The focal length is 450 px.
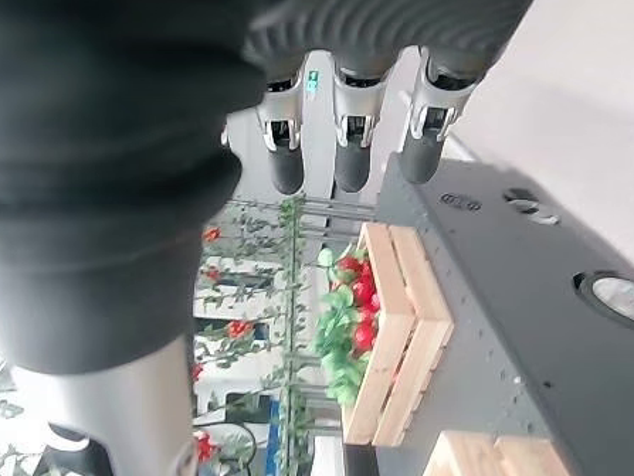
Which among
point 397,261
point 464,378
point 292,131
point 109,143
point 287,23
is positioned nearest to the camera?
point 109,143

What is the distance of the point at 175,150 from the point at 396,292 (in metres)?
0.840

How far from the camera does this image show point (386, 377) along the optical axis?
2.928 feet

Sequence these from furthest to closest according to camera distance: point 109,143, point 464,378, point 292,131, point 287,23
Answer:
point 464,378, point 292,131, point 287,23, point 109,143

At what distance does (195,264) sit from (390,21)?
65 mm

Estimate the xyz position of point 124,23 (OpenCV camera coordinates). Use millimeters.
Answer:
(-20, -22, 48)

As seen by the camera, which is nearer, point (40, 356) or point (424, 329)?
point (40, 356)

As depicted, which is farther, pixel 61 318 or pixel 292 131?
pixel 292 131

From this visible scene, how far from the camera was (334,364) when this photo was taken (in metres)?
0.983

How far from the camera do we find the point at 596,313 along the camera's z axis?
748 mm

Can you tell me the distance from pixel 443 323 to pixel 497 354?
0.538ft

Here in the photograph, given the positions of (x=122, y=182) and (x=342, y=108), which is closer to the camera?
(x=122, y=182)

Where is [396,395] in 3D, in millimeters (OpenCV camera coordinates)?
(164, 326, 909)

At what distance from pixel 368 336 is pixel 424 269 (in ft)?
0.618

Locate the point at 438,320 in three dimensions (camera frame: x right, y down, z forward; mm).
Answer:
(217, 149, 806)

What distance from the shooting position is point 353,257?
1101 millimetres

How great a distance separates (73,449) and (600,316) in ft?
2.758

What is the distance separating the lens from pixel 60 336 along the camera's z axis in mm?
58

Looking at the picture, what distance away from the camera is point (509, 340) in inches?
25.47

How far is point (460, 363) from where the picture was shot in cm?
75.4

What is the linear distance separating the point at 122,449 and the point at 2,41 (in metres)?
0.060

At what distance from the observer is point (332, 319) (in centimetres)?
102.9

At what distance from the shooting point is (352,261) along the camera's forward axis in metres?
1.093
